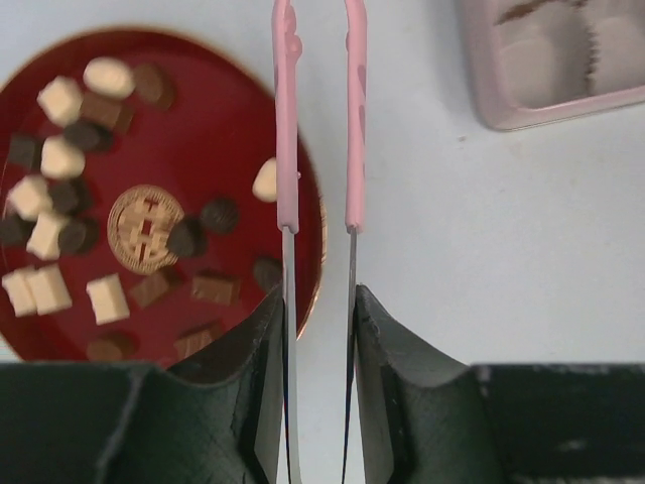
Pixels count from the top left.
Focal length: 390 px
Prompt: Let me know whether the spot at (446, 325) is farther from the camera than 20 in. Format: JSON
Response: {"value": false}

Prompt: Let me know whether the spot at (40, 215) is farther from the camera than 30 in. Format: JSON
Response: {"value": false}

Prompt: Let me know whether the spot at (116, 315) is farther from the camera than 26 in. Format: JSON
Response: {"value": false}

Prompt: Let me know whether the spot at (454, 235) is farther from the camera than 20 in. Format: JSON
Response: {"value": false}

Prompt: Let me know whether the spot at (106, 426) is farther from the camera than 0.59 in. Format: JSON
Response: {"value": true}

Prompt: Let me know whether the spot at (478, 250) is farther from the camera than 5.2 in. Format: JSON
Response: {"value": true}

